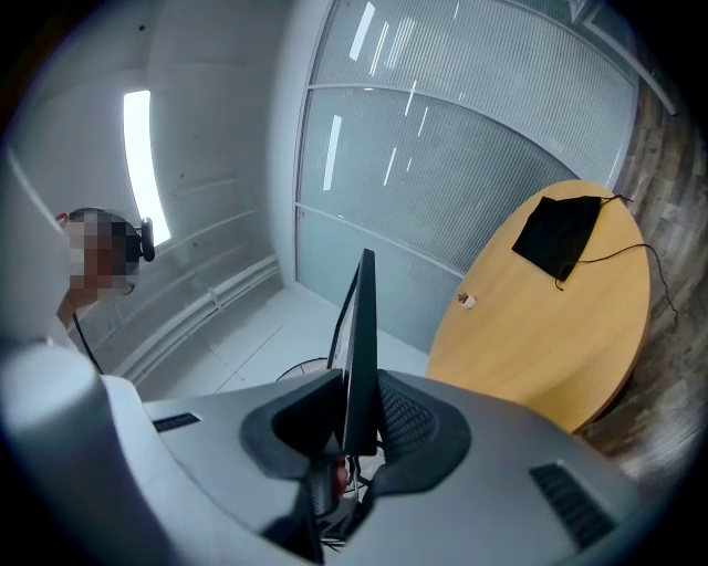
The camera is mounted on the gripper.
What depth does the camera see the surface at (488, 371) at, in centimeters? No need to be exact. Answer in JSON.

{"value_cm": 37}

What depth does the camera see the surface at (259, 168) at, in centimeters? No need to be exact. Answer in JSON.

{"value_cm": 157}

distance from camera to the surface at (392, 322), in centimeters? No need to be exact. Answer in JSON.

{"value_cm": 192}

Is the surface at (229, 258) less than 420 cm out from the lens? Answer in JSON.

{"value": true}

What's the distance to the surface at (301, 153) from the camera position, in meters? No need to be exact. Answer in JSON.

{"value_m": 1.29}

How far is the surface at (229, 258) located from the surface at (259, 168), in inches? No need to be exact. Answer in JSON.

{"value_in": 54}

